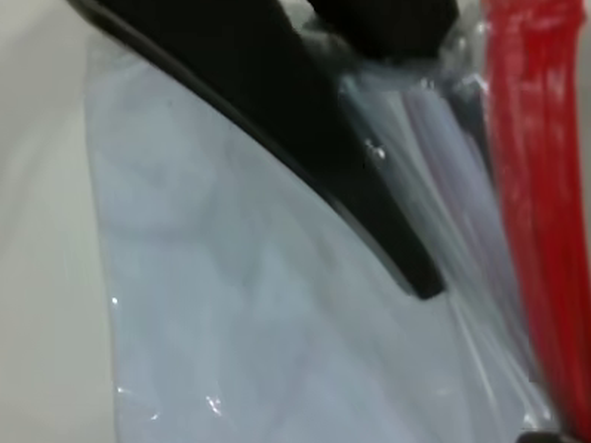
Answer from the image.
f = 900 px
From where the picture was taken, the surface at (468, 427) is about 10.2 inches away.
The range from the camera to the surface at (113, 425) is 12.4 inches.
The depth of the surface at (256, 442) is 11.3 inches.
